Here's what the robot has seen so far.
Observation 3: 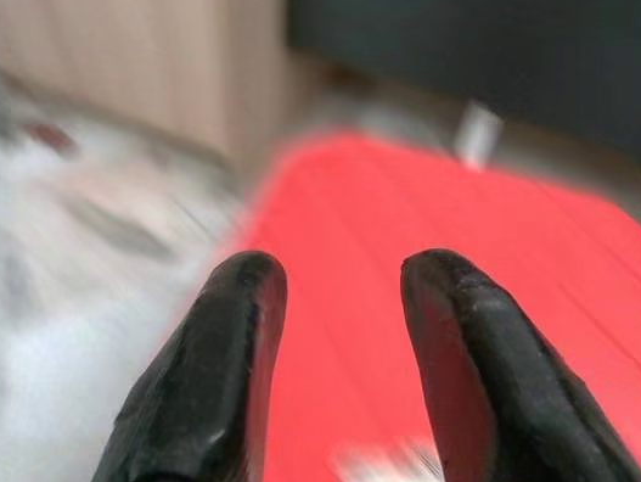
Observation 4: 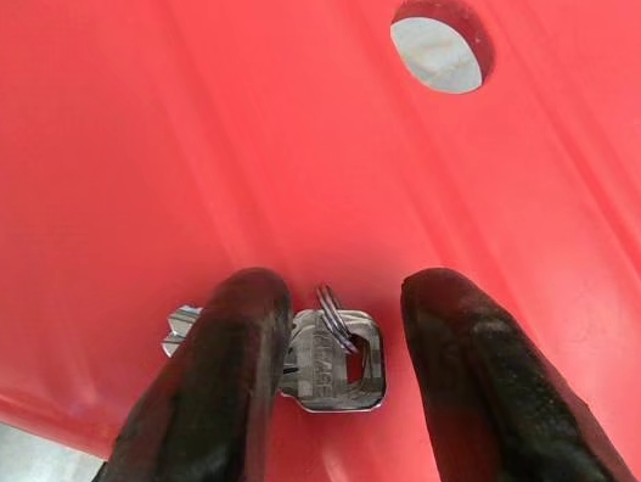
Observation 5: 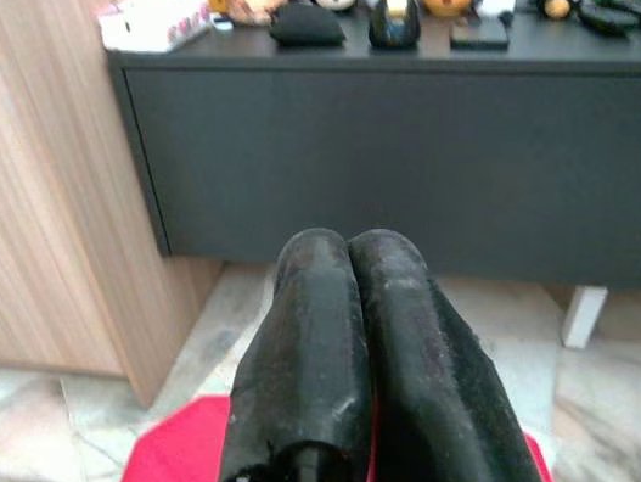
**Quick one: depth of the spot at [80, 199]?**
63.6 centimetres

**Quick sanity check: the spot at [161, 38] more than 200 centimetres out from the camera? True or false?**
False

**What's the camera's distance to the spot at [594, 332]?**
95.4 centimetres

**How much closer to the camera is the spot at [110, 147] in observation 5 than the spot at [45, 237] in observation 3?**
12.5 centimetres

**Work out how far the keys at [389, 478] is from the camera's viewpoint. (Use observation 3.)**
18.7 centimetres

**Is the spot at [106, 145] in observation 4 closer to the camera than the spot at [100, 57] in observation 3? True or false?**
True

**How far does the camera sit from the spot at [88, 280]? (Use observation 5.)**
67.8 centimetres

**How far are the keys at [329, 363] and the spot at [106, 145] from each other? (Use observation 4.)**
7.5 centimetres

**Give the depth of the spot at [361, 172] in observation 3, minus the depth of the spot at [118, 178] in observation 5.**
-41.0 centimetres

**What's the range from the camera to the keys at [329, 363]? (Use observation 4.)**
9.8 centimetres

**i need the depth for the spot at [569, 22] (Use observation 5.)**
74.4 centimetres

